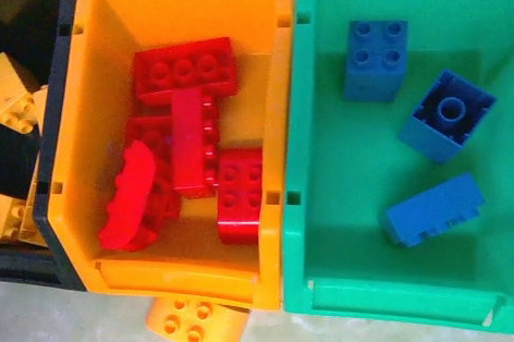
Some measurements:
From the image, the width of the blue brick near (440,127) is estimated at 3.1cm.
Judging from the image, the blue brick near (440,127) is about 4.4cm long.
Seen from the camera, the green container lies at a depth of 22.9cm.
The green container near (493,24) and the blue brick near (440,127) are 6.4cm apart.
